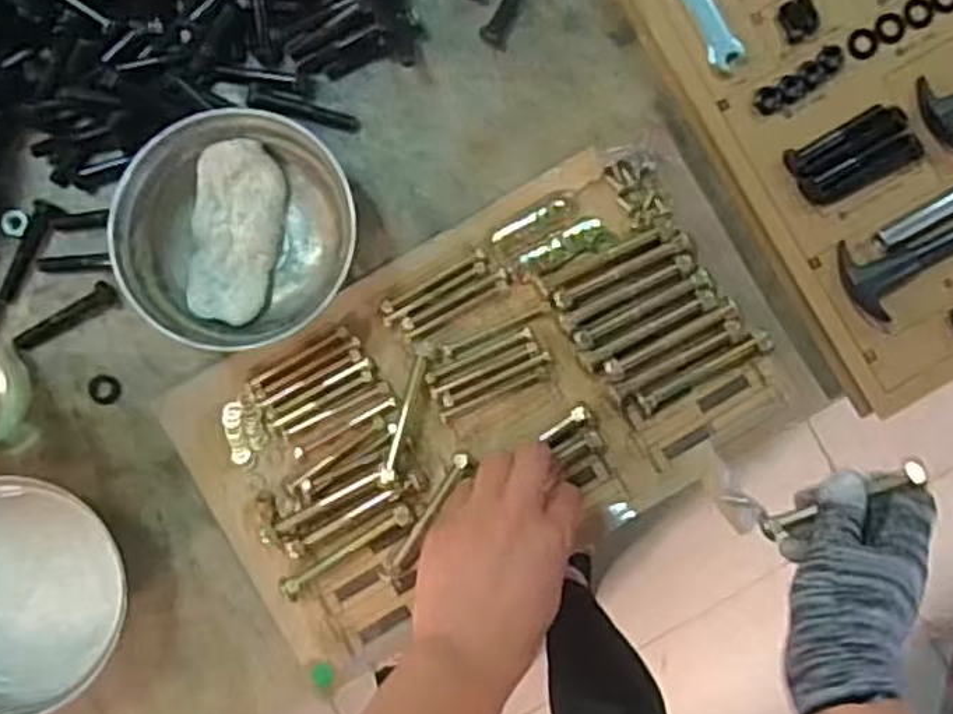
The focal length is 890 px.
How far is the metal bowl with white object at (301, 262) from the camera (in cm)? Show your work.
Opposite edges: (107, 231), (358, 231)
Physical size ≈ 16.0 cm
Size in the image = 358 − 107 = 251 px
Depth = focal length × physical size / size in the image = 890 × 16.0 / 251 = 56.7 cm
